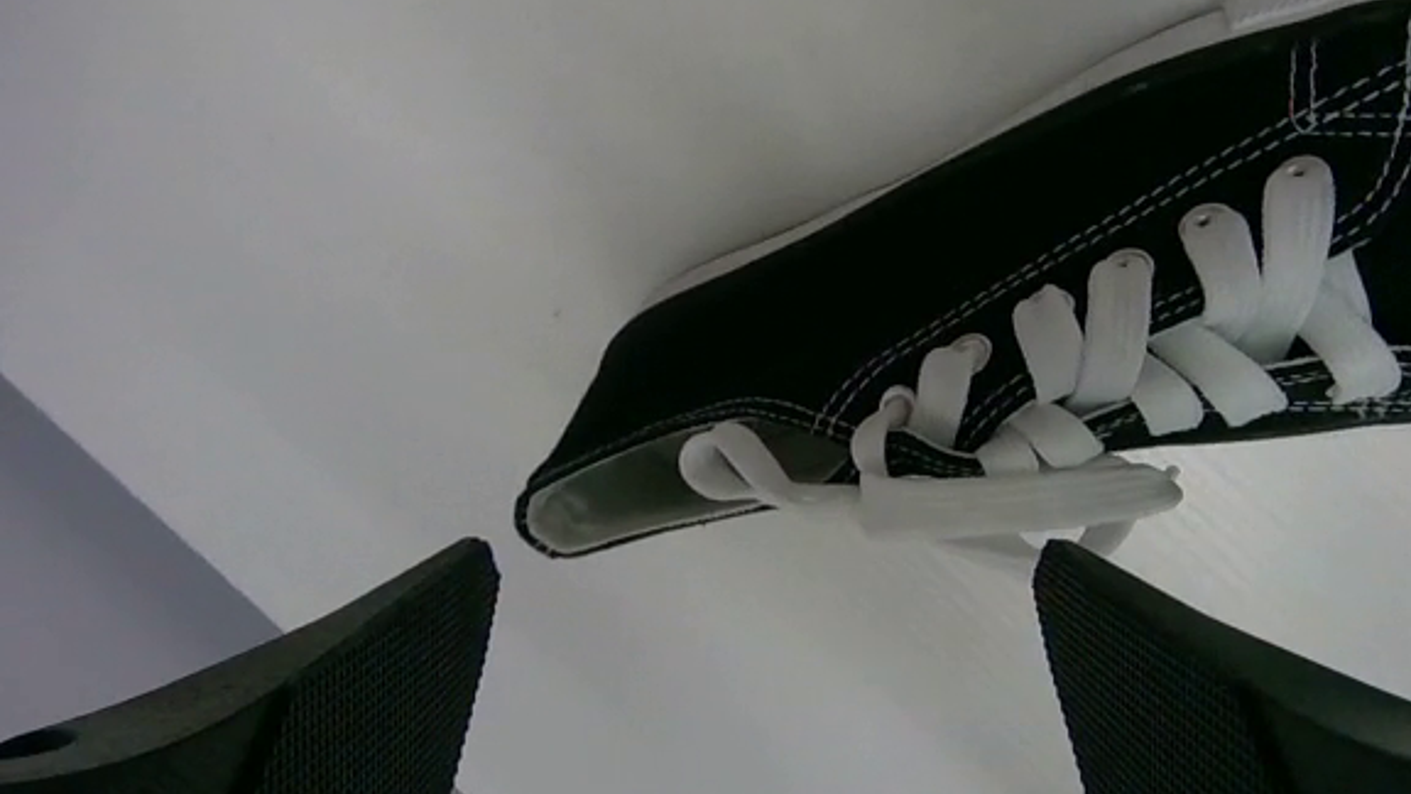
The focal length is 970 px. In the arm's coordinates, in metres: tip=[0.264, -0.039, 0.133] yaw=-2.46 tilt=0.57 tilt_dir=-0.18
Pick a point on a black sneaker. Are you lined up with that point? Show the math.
Black sneaker: pixel (1277, 224)
Spot straight below the gripper: (856, 434)
Error right in the picture ~ 0.069 m
Error up in the picture ~ 0.042 m
Picture right, in the arm's axes = (cos(yaw), sin(yaw)) = (cos(-2.46), sin(-2.46)) = (-0.777, -0.630)
Picture up, in the arm's axes = (-sin(yaw), cos(yaw)) = (0.630, -0.777)
Move = error right * picture right + error up * picture up = 0.069 * (-0.777, -0.630) + 0.042 * (0.630, -0.777) = (-0.027, -0.076) m
Target = tip + move = (0.264, -0.039) + (-0.027, -0.076) = (0.237, -0.115) m
Length of the move = sqrt((-0.027)**2 + (-0.076)**2) = 0.081 m
Lined up (within 0.02 m)? 0.081 >= 0.02, so no
